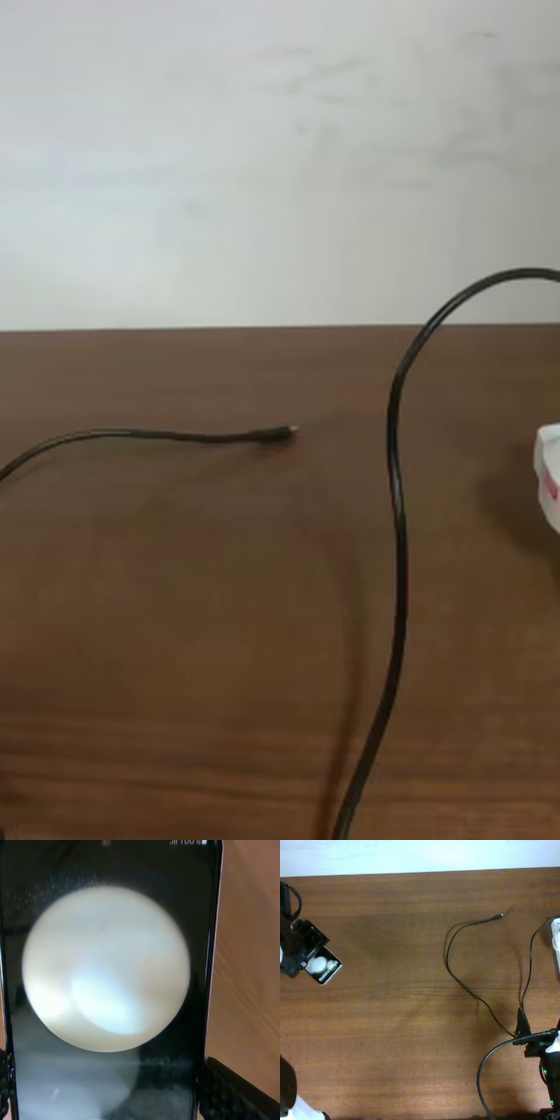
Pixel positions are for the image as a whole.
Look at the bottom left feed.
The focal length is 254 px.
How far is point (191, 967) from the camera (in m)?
0.089
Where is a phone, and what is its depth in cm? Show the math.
Location: (108, 980)
Edges: (1, 980), (210, 980)
Size in the image = 210 − 1 = 209 px
Real size ≈ 7.5 cm
Depth = focal length × real size / size in the image = 254 × 7.5 / 209 = 9.1 cm
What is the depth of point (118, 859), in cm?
8.4
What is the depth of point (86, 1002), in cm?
9.1
